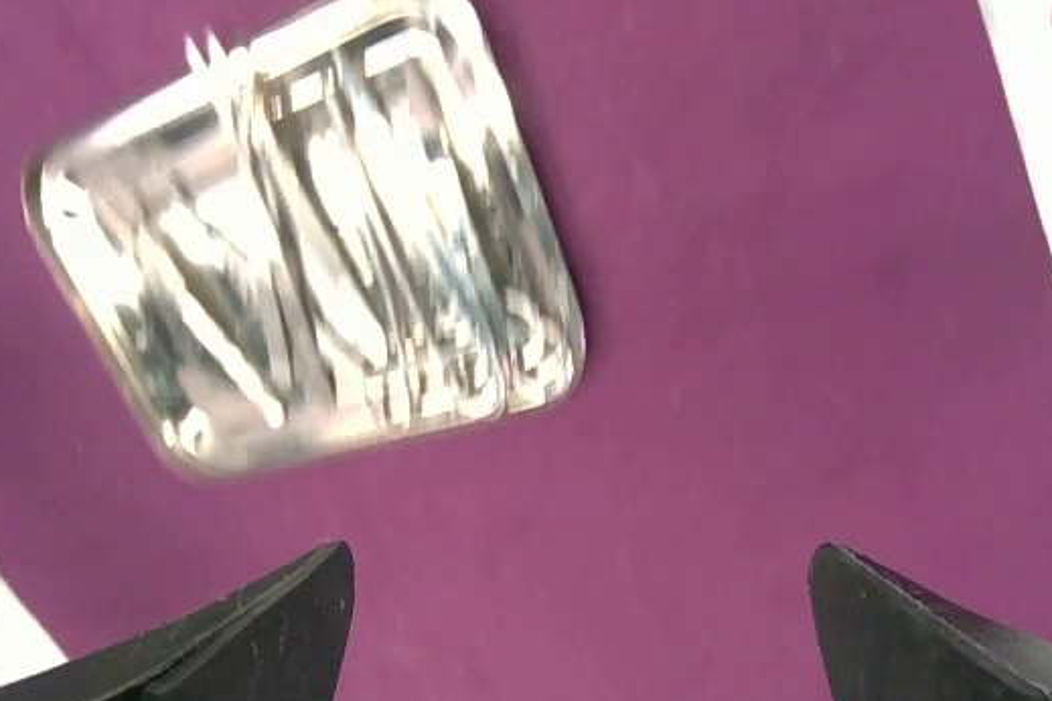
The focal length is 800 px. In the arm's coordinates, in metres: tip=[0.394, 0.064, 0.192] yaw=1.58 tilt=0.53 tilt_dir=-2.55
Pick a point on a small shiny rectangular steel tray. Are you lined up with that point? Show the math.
Small shiny rectangular steel tray: at (303, 250)
Where the gripper would land: (729, 319)
Gap right in the image ≈ -0.182 m
Gap up in the image ≈ 0.019 m
Image right, in the arm's axes = (cos(yaw), sin(yaw)) = (cos(1.58), sin(1.58)) = (-0.009, 1.000)
Image up, in the arm's axes = (-sin(yaw), cos(yaw)) = (-1.000, -0.009)
Move = gap right × image right + gap up × image up = -0.182 × (-0.009, 1.000) + 0.019 × (-1.000, -0.009) = (-0.017, -0.182) m
Target = tip + move = (0.394, 0.064) + (-0.017, -0.182) = (0.377, -0.118) m
Length of the move = √((-0.017)² + (-0.182)²) = 0.183 m
Lined up (within 0.02 m)? 0.183 ≥ 0.02, so no
